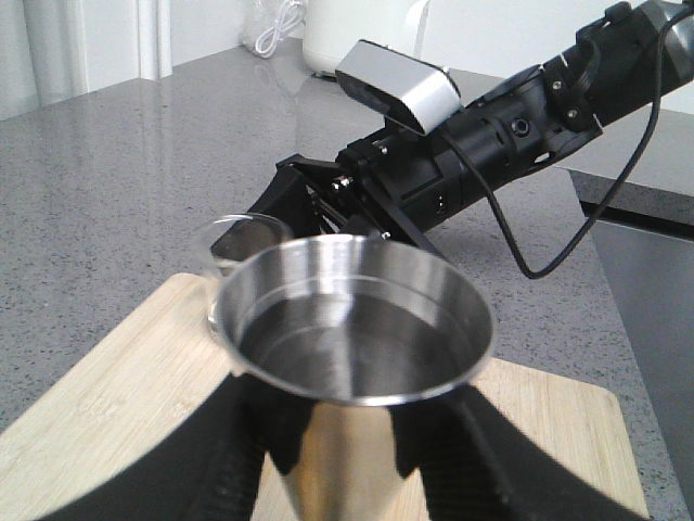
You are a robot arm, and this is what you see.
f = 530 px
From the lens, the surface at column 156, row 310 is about 31.7 cm away.
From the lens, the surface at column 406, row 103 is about 26.0 cm away.
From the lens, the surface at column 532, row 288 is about 44.0 cm away.
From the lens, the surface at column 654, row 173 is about 78.4 cm away.
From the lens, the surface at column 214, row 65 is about 95.0 cm away.
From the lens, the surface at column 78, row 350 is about 30.3 cm away.
